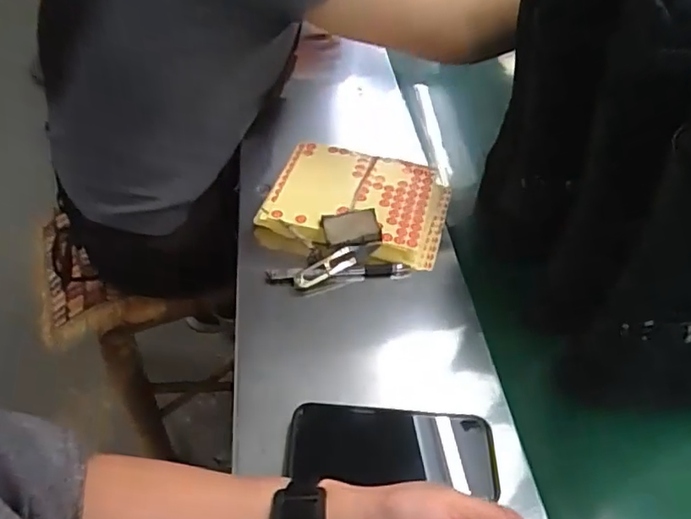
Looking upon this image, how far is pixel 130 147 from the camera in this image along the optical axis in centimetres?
74.1

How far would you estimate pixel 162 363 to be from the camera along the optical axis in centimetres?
152.5

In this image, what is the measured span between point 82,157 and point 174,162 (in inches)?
4.90

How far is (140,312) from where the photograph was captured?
92.0 centimetres

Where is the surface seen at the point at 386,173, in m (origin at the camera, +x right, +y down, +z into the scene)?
(0.050, -0.104, 0.725)

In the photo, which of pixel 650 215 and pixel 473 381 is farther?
pixel 473 381

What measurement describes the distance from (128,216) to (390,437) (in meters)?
0.464

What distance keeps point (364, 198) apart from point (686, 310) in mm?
341

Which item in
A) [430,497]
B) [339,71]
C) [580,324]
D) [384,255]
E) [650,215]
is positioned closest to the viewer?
[430,497]

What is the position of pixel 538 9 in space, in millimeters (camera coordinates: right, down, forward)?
(204, -264, 639)

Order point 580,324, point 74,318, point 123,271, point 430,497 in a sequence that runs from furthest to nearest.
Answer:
point 123,271 > point 74,318 > point 580,324 > point 430,497

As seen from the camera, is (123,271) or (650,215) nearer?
(650,215)

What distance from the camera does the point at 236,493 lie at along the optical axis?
0.418 m

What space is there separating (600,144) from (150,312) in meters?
0.676

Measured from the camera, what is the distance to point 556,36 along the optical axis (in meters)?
0.632

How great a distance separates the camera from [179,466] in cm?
43.2

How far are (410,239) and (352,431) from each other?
235mm

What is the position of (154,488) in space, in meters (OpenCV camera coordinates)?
(-0.136, 0.162, 0.421)

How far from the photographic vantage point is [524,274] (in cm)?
63.2

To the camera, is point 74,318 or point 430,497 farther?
point 74,318

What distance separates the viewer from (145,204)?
2.549ft

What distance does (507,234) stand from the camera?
67.5 centimetres

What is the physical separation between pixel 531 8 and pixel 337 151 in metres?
0.269
